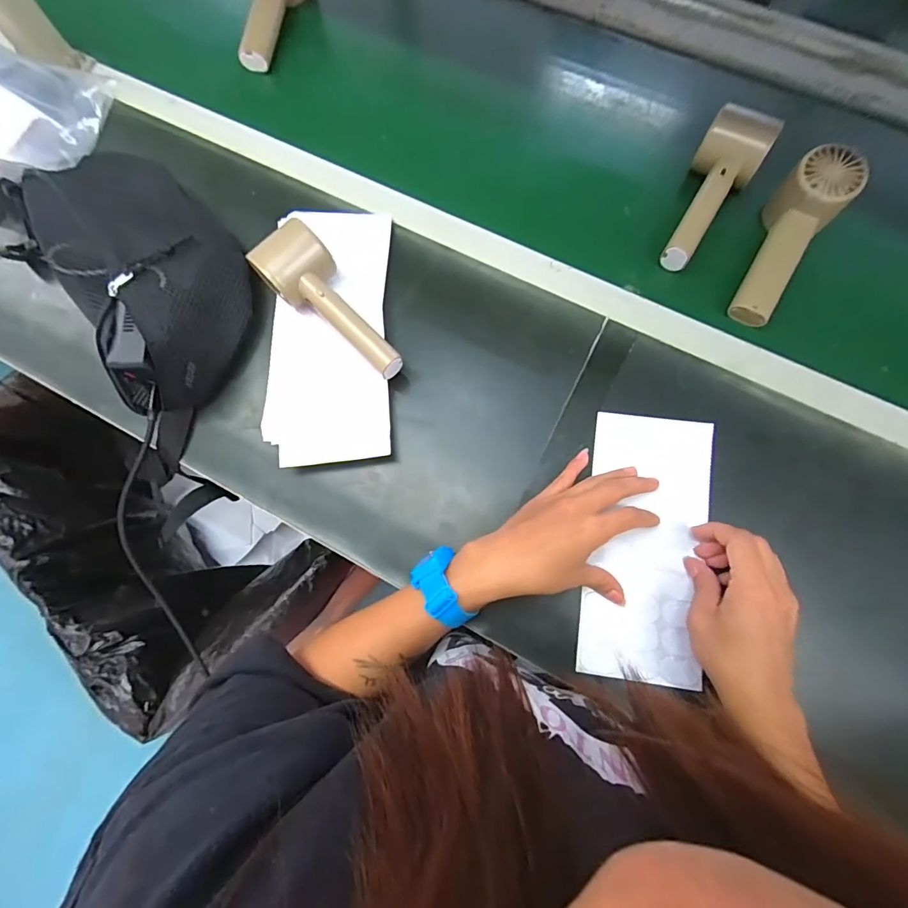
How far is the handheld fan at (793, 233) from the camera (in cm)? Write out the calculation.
Edge pixels: (850, 147), (728, 316)
True size ≈ 19.2 cm
Apparent size = √((850 - 728)² + (316 - 147)²) = 208 px
Focal length ≈ 450 px
Depth = focal length · true size / apparent size = 450 · 19.2 / 208 = 41.5 cm
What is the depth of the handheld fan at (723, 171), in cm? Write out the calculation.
Edge pixels: (757, 111), (661, 268)
True size ≈ 17.3 cm
Apparent size = √((757 - 661)² + (268 - 111)²) = 184 px
Depth = focal length · true size / apparent size = 450 · 17.3 / 184 = 42.3 cm
